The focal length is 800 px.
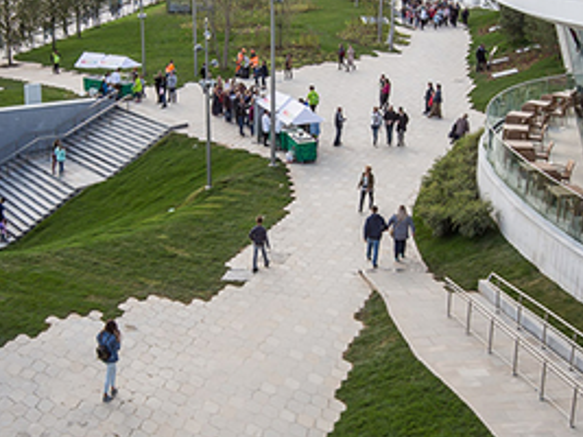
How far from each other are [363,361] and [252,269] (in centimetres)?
439

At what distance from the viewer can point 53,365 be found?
12.8 m

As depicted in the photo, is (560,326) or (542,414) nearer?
(542,414)

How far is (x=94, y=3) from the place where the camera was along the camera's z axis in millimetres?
52342

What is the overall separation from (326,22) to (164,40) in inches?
477

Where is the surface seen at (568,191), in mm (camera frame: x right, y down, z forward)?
(4850, -485, 14067)

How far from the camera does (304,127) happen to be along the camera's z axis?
83.0ft

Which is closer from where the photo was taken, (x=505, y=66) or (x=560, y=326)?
(x=560, y=326)

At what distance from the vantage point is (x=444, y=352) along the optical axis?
12786 mm

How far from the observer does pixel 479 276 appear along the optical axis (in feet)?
51.5

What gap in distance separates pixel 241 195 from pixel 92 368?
9.59 metres

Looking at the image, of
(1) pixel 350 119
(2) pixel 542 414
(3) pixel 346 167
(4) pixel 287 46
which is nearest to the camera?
(2) pixel 542 414

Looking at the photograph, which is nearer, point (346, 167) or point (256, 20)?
point (346, 167)

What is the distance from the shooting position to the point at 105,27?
54.9 meters

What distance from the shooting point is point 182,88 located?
35.8m

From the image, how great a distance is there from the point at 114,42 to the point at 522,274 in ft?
123

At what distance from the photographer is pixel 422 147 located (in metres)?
25.6

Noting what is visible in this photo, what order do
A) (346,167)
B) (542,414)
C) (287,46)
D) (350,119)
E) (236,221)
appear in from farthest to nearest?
(287,46) → (350,119) → (346,167) → (236,221) → (542,414)

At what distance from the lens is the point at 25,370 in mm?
12619

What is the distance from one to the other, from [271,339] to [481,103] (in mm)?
19002

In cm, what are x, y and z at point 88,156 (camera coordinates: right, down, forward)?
(-733, -225, 2852)

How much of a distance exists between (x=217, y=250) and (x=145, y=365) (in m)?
5.33

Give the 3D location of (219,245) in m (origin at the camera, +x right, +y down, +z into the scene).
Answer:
(-1.65, 0.62, 18.16)
